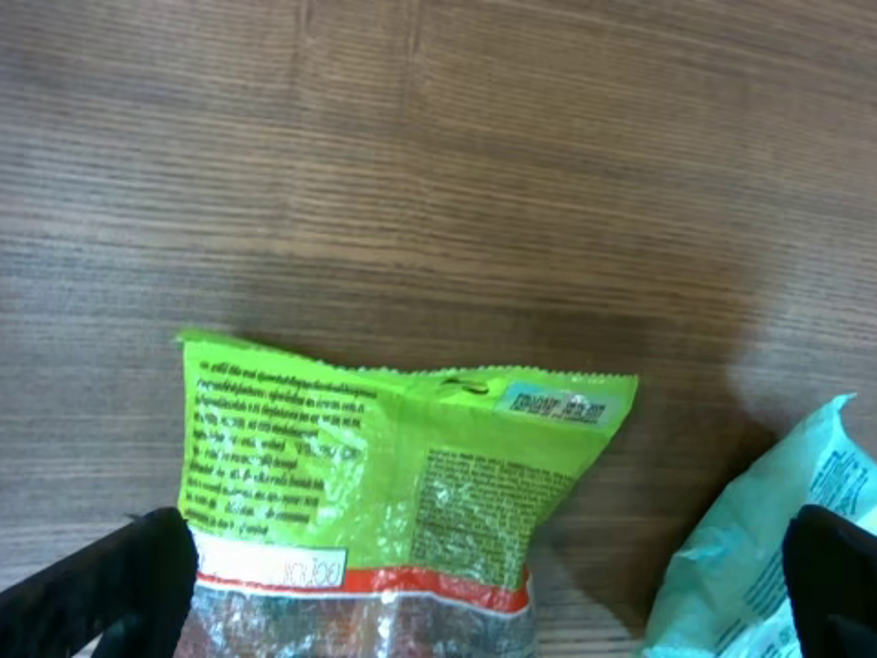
tool-frame planar TCP move to the pale teal plastic packet at pixel (720, 615) (centimetres): right by 8.3, down by 11.3
gripper lateral delta to the green snack bag at pixel (375, 477) (centimetres): left by 3.5
TCP to the pale teal plastic packet at pixel (720, 615) along tool axis (centimetres): 7.5
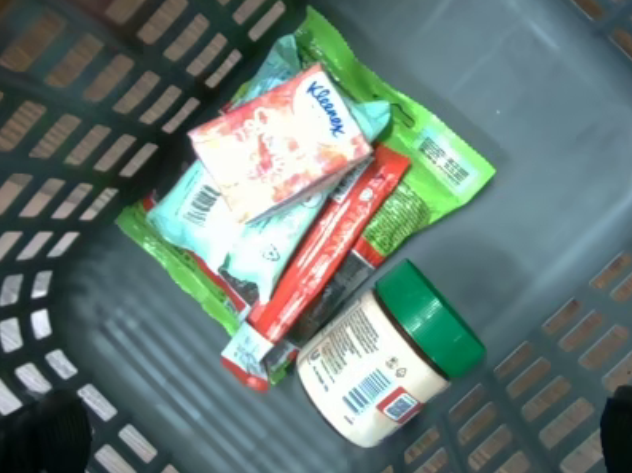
gripper lateral delta to the jar at pixel (381, 360) (centimetres): right by 1.6
TCP to the jar at pixel (381, 360) along tool axis (centimetres): 12.8
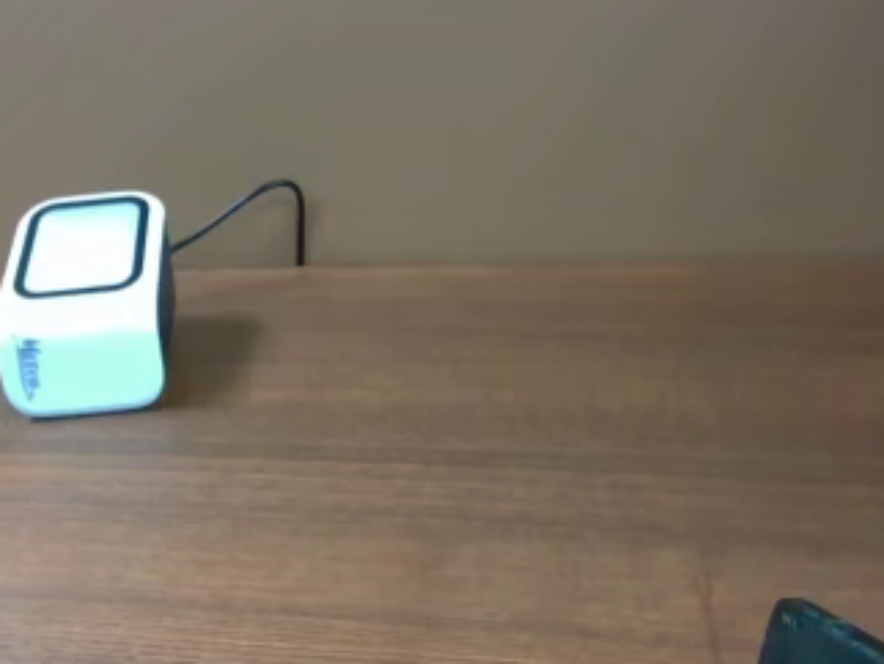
gripper lateral delta to the small white barcode scanner at pixel (83, 300) (centimetres): left by 13.3
TCP to the small white barcode scanner at pixel (83, 300) along tool axis (centimetres): 35.9
